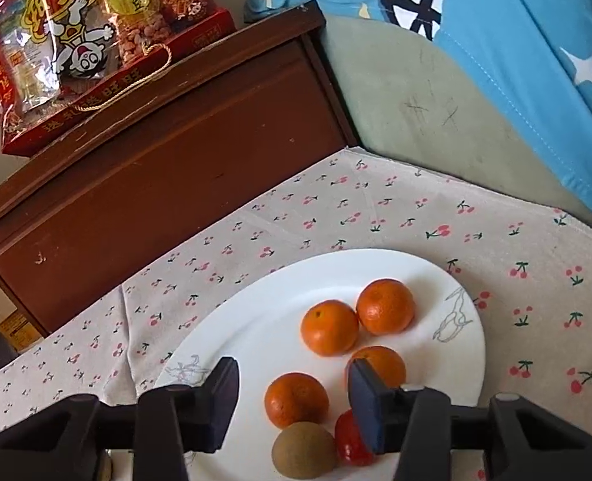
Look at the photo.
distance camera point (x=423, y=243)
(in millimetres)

296 millimetres

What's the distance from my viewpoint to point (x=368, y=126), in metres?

0.464 metres

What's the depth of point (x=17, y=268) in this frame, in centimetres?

43.6 centimetres

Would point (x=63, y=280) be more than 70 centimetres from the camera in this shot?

no

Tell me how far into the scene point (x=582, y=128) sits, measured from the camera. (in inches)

7.8 inches

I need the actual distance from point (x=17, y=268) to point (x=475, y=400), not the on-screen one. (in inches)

19.1 inches

